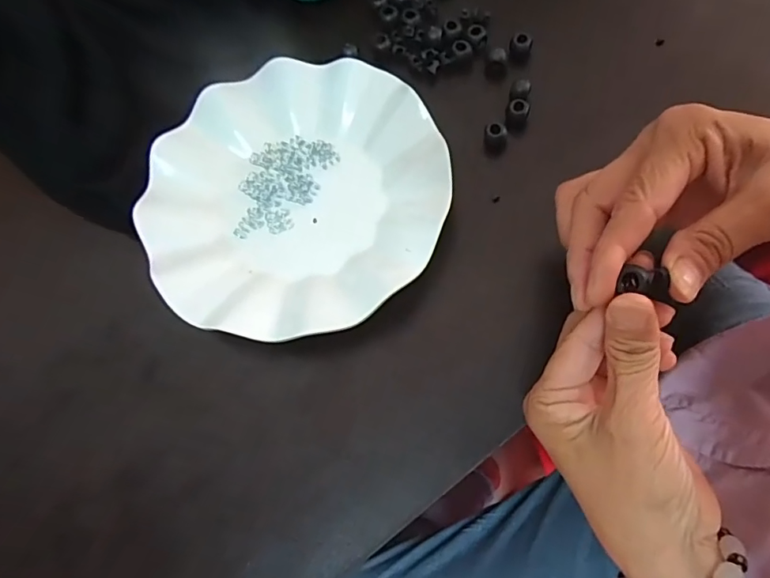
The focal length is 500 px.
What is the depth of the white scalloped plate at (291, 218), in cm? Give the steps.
Edges: (134, 206), (450, 206)
Real size ~ 19.7 cm
Apparent size = 450 - 134 = 316 px
Distance from the camera = focal length * real size / apparent size = 500 * 19.7 / 316 = 31.2 cm
